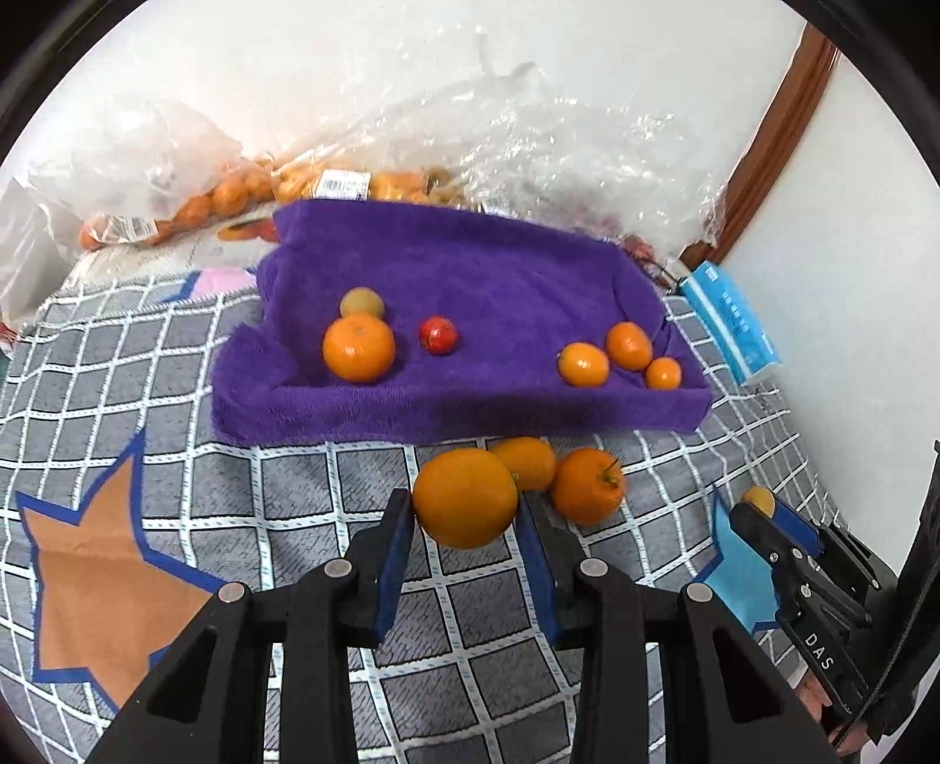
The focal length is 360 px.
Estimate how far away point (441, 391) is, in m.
0.177
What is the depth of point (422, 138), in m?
0.295
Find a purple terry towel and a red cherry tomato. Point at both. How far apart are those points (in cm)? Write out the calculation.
Purple terry towel: at (523, 290), depth ≈ 30.3 cm
Red cherry tomato: at (439, 335), depth ≈ 22.1 cm
Gap in the image plane ≈ 8.9 cm
Depth gap = 30.3 − 22.1 = 8.2 cm
Total distance = √(gap in the image plane² + depth gap²) = √(8.9² + 8.2²) = 12.1 cm
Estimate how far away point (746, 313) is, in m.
0.329
